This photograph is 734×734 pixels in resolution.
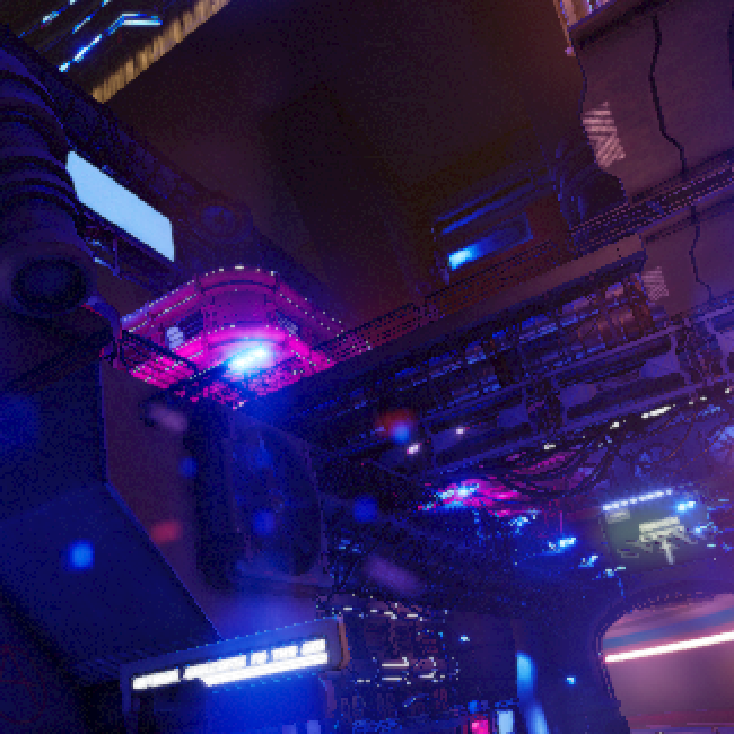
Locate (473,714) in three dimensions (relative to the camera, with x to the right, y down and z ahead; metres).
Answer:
(6.60, 22.02, 43.97)

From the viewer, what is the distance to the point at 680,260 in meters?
14.8

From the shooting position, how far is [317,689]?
11.7 meters

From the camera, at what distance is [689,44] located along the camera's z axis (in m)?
10.2

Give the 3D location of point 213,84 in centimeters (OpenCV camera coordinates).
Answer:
(-1710, -2942, 8162)

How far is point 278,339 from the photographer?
5186 cm

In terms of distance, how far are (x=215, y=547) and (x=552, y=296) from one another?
16829 millimetres

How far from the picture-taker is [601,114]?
10785 millimetres

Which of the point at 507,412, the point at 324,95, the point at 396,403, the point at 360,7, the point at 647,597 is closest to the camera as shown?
the point at 507,412

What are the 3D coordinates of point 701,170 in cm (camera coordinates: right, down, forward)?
(493, -282, 1251)

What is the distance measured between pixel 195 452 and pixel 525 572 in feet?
103

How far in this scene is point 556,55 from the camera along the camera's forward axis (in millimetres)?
75713

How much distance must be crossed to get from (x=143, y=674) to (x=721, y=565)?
169 feet

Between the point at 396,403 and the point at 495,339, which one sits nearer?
the point at 495,339

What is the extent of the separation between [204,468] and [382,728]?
1016 inches

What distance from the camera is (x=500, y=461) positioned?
29.5 metres

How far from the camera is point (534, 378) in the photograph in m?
27.9

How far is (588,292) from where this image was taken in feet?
91.3

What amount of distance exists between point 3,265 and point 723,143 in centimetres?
1497

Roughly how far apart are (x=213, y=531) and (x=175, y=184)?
157 feet

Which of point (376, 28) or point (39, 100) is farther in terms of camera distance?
point (376, 28)

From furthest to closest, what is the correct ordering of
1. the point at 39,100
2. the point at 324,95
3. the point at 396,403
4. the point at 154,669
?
the point at 324,95 → the point at 396,403 → the point at 39,100 → the point at 154,669

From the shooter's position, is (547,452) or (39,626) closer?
(39,626)
